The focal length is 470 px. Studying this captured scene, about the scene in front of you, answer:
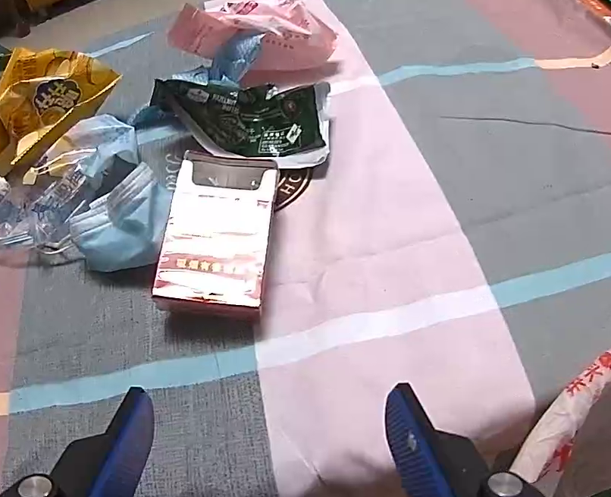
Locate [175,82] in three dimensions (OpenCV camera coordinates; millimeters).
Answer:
(-82, -108, 279)

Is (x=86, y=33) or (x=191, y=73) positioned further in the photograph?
(x=86, y=33)

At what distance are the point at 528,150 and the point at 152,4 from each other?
190.3 centimetres

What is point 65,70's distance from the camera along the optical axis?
1.075 ft

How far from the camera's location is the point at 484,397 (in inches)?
7.99

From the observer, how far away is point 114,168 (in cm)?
30.3

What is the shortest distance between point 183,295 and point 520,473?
17.8 cm

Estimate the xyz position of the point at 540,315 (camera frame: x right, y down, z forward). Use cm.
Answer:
(12.6, 3.4, 22.4)

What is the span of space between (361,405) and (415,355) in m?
0.037

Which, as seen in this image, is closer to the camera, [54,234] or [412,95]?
[54,234]

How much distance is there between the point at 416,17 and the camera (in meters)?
0.425

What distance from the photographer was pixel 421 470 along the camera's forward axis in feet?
0.283

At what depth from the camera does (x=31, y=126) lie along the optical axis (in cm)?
33.0

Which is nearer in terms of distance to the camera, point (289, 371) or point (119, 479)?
point (119, 479)

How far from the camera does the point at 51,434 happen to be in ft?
0.693

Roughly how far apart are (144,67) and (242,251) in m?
0.288

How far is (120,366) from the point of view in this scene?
23.3 centimetres

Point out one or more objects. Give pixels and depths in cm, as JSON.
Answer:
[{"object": "pink bag", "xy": [273, 31], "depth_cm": 33.8}, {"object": "dark green wrapper", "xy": [254, 118], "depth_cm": 30.9}, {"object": "red box", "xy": [216, 240], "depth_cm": 23.8}]
